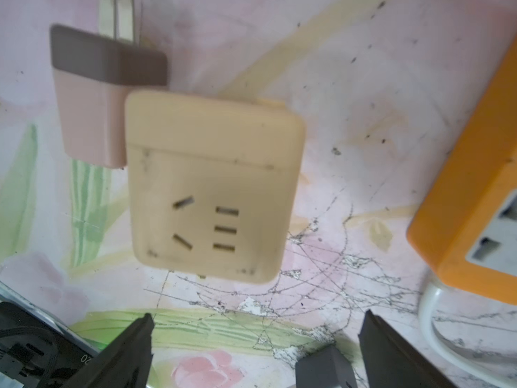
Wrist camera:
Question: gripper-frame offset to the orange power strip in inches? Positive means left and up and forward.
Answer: -3.6, 1.9, 0.7

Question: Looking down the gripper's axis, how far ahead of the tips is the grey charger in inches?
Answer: 0.9

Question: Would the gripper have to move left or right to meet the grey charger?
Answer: right

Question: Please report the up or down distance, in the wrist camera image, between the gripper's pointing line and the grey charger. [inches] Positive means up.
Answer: -3.1

